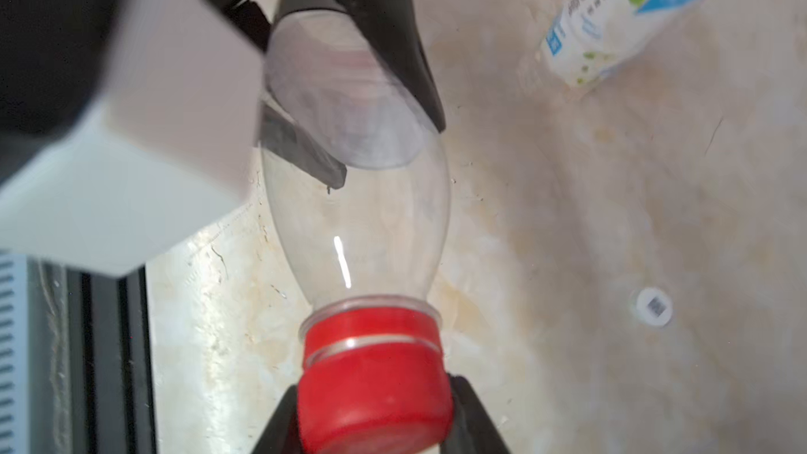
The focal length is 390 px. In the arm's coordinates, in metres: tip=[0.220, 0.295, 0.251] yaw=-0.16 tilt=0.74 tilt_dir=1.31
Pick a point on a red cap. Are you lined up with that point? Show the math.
Red cap: pixel (372, 387)
Going straight down, the gripper lands at: (375, 401)
Gap right in the picture ≈ -0.002 m
Gap up in the picture ≈ 0.009 m
Picture right, in the arm's axes = (cos(yaw), sin(yaw)) = (cos(-0.16), sin(-0.16)) = (0.987, -0.159)
Picture up, in the arm's axes = (-sin(yaw), cos(yaw)) = (0.159, 0.987)
Move = gap right × picture right + gap up × picture up = -0.002 × (0.987, -0.159) + 0.009 × (0.159, 0.987) = (-0.001, 0.009) m
New position = tip + move = (0.220, 0.295) + (-0.001, 0.009) = (0.219, 0.304) m
Length of the move = √((-0.001)² + 0.009²) = 0.009 m
Lined up (within 0.02 m)? 0.009 < 0.02, so yes
